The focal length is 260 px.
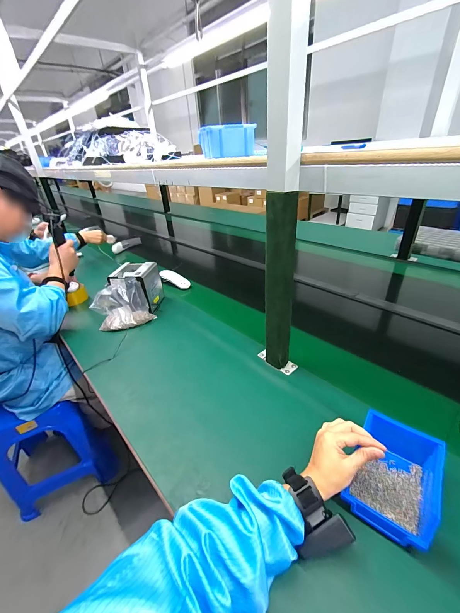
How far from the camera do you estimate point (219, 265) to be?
2.36 meters

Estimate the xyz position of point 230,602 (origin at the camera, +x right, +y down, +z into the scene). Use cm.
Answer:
(0.1, 31.0, 27.3)

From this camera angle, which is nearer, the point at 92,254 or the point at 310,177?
the point at 310,177

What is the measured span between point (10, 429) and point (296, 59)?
3.933 feet

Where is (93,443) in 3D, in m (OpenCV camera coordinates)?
(-0.552, 0.553, 1.059)

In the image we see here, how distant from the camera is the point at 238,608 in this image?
0.919 ft

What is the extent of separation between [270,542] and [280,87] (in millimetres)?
597

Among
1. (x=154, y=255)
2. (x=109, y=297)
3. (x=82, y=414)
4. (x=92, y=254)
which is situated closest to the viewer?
(x=109, y=297)

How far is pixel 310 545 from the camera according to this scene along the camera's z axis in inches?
13.28

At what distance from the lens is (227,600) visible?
274 mm

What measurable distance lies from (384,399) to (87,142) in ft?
5.21

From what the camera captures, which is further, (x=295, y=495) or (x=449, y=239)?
(x=449, y=239)

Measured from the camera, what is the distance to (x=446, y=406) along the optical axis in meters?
0.51

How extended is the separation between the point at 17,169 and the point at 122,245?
0.66m

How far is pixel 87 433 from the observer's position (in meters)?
1.03

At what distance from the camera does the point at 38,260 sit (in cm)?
117.2

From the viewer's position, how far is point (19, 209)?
32.91 inches

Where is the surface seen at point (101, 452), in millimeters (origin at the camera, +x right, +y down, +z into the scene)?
(-527, 599, 1076)

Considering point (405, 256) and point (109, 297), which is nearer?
point (109, 297)

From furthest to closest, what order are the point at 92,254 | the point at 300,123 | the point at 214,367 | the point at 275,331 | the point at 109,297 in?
the point at 92,254
the point at 109,297
the point at 214,367
the point at 275,331
the point at 300,123

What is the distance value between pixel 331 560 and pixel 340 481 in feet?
0.34

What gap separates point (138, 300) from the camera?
0.82 meters

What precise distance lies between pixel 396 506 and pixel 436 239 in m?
1.15
